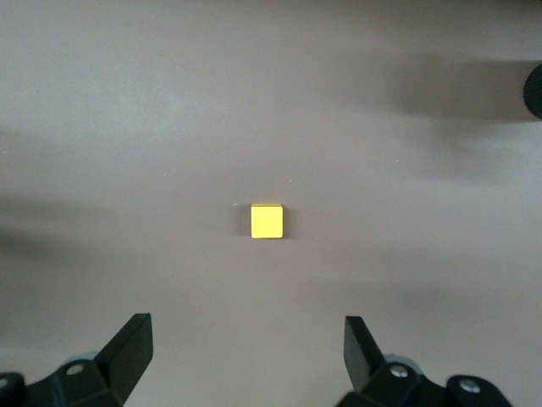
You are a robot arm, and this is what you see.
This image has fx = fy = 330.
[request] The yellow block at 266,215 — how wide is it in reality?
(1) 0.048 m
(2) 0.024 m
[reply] 1
